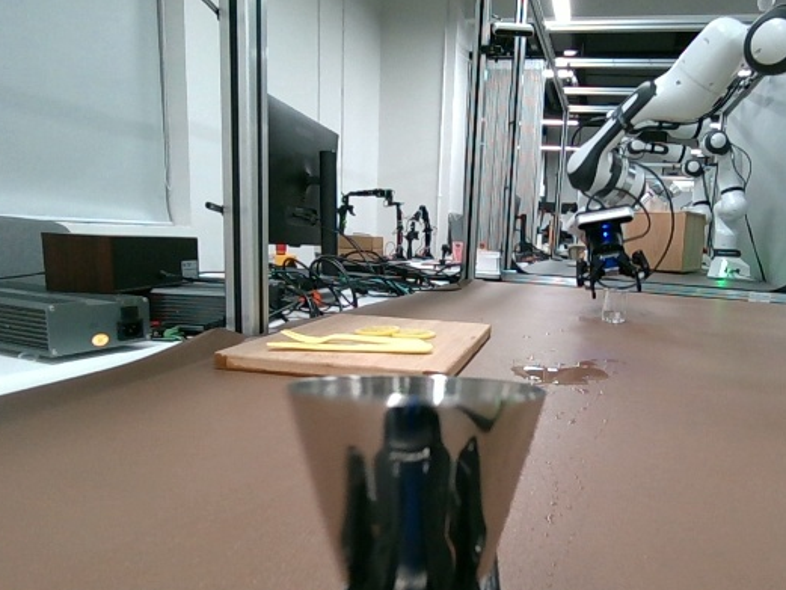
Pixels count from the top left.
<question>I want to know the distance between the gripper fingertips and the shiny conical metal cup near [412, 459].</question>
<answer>About 3.4 inches straight-line.</answer>
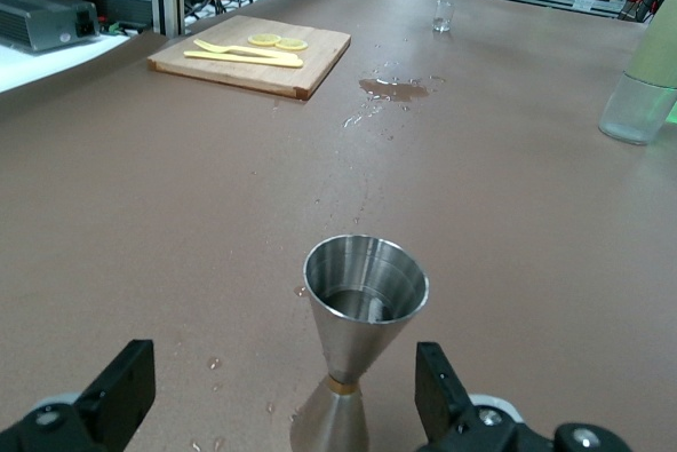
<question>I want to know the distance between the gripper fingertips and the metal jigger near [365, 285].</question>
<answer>About 1.8 inches straight-line.</answer>
